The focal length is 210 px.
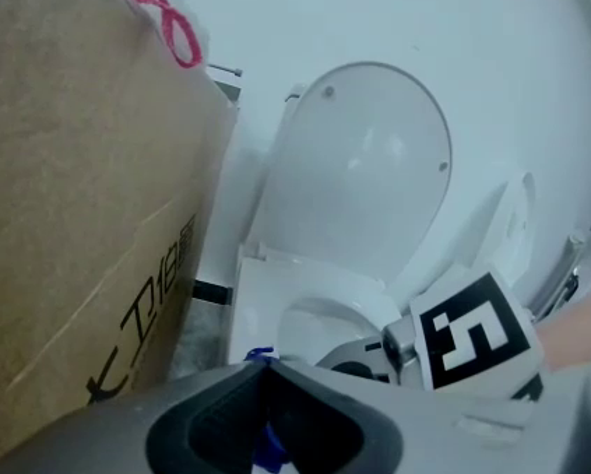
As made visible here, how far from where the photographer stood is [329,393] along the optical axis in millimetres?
64

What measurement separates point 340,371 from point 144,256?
20.2cm

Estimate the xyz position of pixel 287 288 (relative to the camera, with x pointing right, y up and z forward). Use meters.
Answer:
(-0.013, -0.087, 0.347)

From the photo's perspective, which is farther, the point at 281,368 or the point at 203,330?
the point at 203,330

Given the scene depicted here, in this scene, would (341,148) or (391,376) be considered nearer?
(391,376)

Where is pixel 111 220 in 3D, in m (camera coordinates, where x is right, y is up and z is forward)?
(-0.101, 0.012, 0.091)

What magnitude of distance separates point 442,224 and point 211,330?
3.187 feet

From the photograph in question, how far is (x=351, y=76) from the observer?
31.2 cm

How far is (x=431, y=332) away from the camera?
115mm

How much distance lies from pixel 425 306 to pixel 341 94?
0.338 meters

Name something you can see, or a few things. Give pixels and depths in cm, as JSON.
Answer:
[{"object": "white ceramic toilet", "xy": [320, 298], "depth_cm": 38.6}]

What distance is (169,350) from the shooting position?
1.262 ft

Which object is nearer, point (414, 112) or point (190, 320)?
point (414, 112)

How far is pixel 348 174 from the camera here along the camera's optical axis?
0.377 m

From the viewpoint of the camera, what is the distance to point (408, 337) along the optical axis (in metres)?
0.127

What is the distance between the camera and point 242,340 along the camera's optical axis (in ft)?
0.731

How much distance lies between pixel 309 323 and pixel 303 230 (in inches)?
8.66

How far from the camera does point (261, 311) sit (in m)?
0.282
